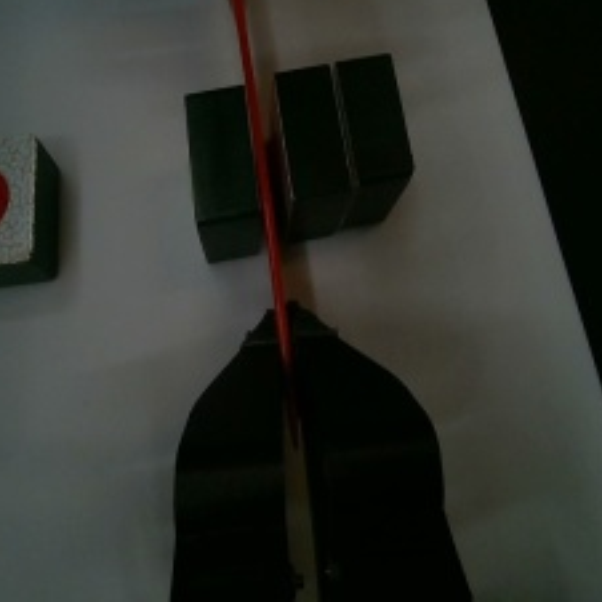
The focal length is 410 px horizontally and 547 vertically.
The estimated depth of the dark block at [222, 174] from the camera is 12.1 cm.
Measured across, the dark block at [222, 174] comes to 1.8 cm.
